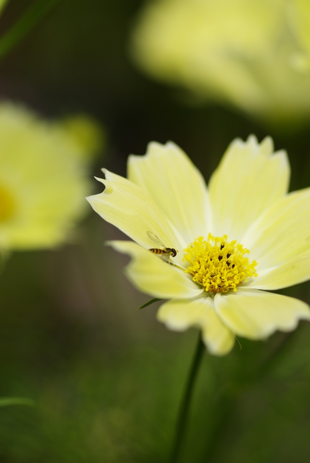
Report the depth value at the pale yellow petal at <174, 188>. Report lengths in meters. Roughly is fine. The pale yellow petal at <174, 188> has a depth from the camera of 0.14m.
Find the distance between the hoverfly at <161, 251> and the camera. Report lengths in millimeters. The distance between the lens and the hoverfly at <161, 251> is 129mm.
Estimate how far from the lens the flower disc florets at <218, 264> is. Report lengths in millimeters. The range from the camera to the flower disc florets at <218, 264> is 133mm.
